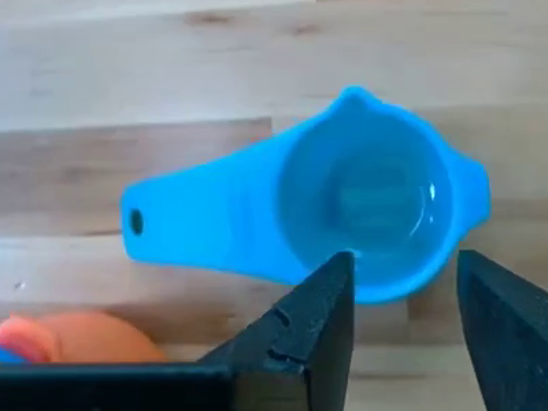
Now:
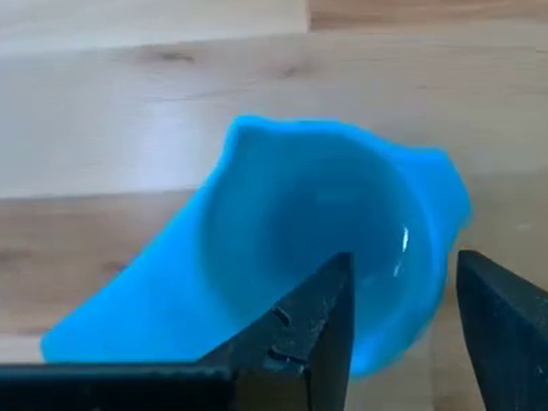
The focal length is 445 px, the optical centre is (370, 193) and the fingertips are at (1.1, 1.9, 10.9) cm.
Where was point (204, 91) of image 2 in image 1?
[236, 46]
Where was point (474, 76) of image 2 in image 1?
[445, 33]
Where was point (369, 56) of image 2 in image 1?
[363, 19]
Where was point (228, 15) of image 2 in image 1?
out of view
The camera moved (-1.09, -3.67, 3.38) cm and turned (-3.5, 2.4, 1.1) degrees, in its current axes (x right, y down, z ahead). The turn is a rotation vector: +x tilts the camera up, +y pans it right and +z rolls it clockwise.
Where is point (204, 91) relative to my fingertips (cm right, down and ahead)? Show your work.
In image 1: (236, 46)
Lens distortion: small
With the camera's turn undone = (236, 46) rotated by (3.5, -2.4, -1.1) degrees = (209, 16)
Parallax in y = 16 - 91 = -75 px
Pixels from centre = 16 - 193 = -177 px
Depth = (focal length * move down - pixels from centre * move ahead) / parallax = (445 * (-3.67) - (-177) * 3.38) / (-75) = (-1633.15 - (-598.26)) / (-75) = -1034.89 / (-75) = 13.8 cm
Right of the camera = (x - centre x) * depth / focal length = (204 - 370) * 13.8 / 445 = -5.1 cm
Down from the camera = (y - centre y) * depth / focal length = (91 - 193) * 13.8 / 445 = -3.2 cm
From the fingertips = (right, down, depth) - fingertips = (-5.1, -3.2, 13.8) - (1.1, 1.9, 10.9) = (-6.2, -5.1, 2.9) cm
Between the fingers? no
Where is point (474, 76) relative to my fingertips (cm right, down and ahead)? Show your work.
In image 1: (445, 33)
Lens distortion: small
With the camera's turn undone = (445, 33) rotated by (3.5, -2.4, -1.1) degrees = (424, 1)
Parallax in y = 1 - 76 = -75 px
Pixels from centre = 1 - 193 = -192 px
Depth = (focal length * move down - pixels from centre * move ahead) / parallax = (445 * (-3.67) - (-192) * 3.38) / (-75) = (-1633.15 - (-648.96)) / (-75) = -984.19 / (-75) = 13.1 cm
Right of the camera = (x - centre x) * depth / focal length = (474 - 370) * 13.1 / 445 = 3.1 cm
Down from the camera = (y - centre y) * depth / focal length = (76 - 193) * 13.1 / 445 = -3.4 cm
From the fingertips = (right, down, depth) - fingertips = (3.1, -3.4, 13.1) - (1.1, 1.9, 10.9) = (2.0, -5.3, 2.2) cm
Between the fingers? no
